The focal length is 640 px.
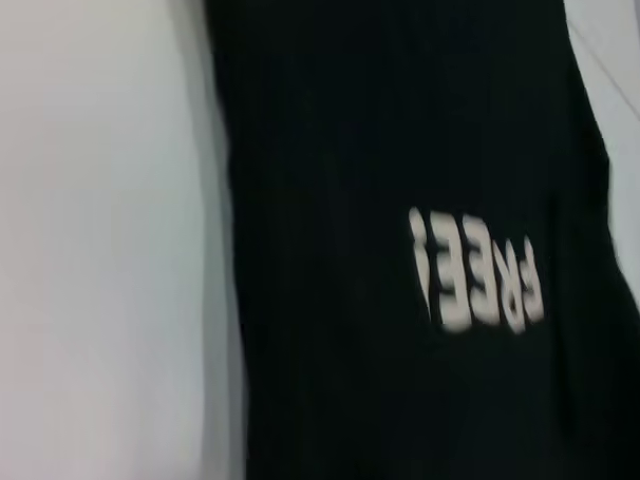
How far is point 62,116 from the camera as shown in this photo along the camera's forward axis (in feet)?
0.57

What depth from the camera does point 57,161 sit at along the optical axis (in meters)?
0.17

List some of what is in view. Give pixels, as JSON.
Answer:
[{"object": "shirt", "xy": [399, 145]}]

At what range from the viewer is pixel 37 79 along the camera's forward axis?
16.9 cm

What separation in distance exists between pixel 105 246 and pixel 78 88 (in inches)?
1.76

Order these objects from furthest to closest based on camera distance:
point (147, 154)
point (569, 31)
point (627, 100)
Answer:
1. point (627, 100)
2. point (569, 31)
3. point (147, 154)

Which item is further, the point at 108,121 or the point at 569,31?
the point at 569,31

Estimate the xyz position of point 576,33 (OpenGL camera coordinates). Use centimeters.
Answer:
(26.1, 21.2, -67.0)

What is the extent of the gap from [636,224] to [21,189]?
74.0cm

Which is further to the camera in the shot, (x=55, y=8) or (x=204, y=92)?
(x=204, y=92)

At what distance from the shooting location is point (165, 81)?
0.20m

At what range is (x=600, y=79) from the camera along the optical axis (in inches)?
28.52

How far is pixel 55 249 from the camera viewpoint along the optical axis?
0.17 meters

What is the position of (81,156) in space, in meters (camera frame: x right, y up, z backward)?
(-0.065, 0.023, -0.176)

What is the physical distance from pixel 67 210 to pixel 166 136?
0.04 metres

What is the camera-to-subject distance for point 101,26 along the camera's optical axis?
7.41 inches

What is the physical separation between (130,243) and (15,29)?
63 millimetres

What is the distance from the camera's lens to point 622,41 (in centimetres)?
86.6
